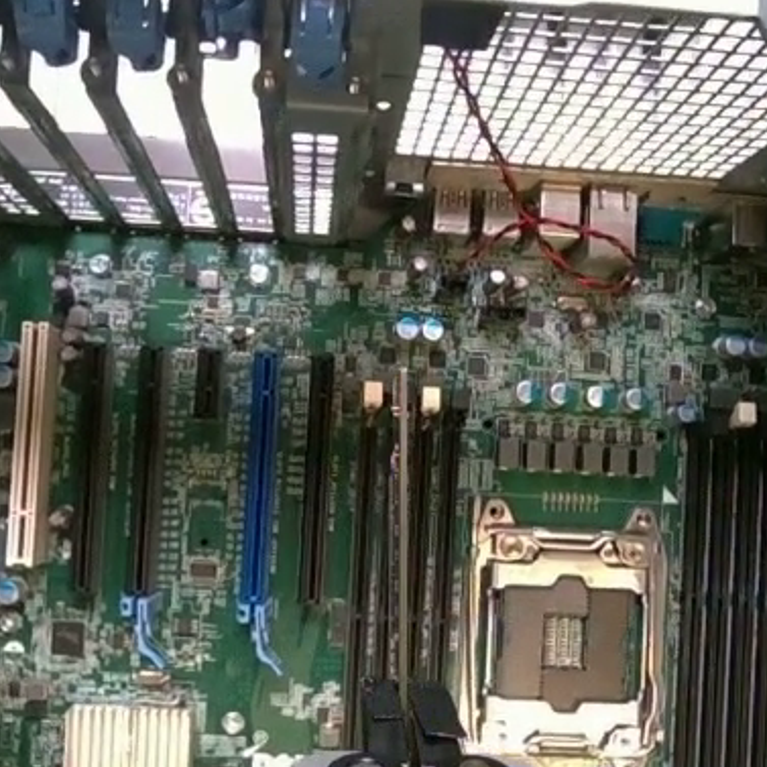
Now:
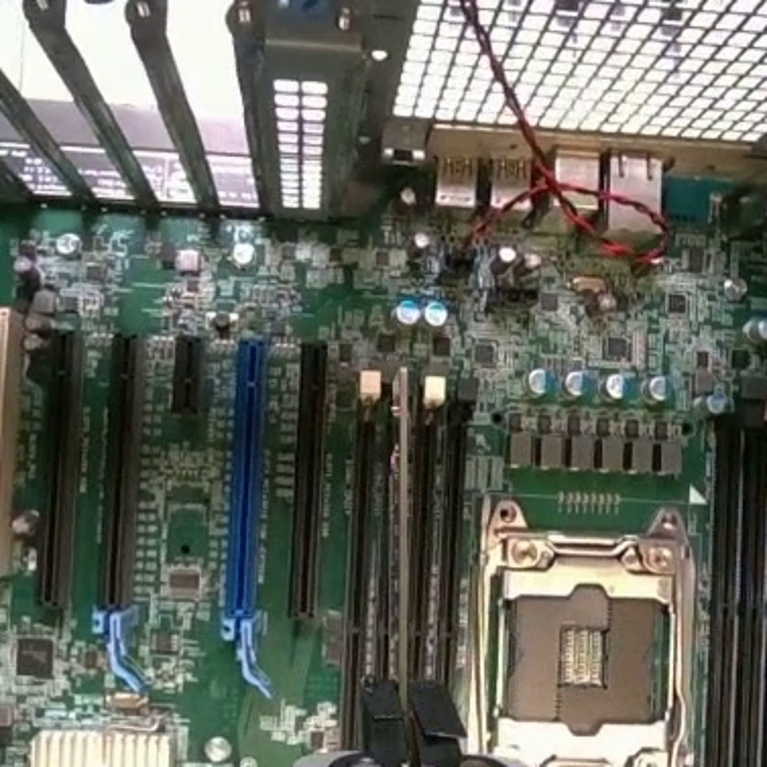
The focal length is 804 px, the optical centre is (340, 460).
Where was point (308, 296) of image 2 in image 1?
[317, 312]
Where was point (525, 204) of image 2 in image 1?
[515, 232]
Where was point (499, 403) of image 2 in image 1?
[490, 411]
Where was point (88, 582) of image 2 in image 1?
[117, 571]
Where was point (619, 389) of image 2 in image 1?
[599, 399]
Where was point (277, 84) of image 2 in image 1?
[295, 136]
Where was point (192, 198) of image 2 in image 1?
[213, 223]
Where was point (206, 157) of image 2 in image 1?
[227, 187]
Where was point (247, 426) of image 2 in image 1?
[261, 430]
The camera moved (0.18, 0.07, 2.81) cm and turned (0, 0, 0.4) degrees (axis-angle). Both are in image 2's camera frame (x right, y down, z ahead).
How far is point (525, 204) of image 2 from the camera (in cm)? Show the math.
In image 1: (515, 232)
Lens distortion: small
With the camera's turn undone = (515, 232) rotated by (0, 0, -0.4) degrees = (513, 231)
Shift in y = 231 - 204 = 27 px
Pixels from centre = 231 - 460 = -229 px
Depth = (focal length * move down - pixels from centre * move ahead) / shift = (804 * 0.07 - (-229) * 2.81) / 27 = (56.28 - (-643.49)) / 27 = 699.77 / 27 = 25.9 cm
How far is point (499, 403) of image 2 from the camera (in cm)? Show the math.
In image 1: (490, 411)
Lens distortion: small
With the camera's turn undone = (490, 411) rotated by (0, 0, -0.4) degrees = (490, 410)
Shift in x = 490 - 499 = -9 px, too small to triangulate
Estimated depth ~ 27.5 cm
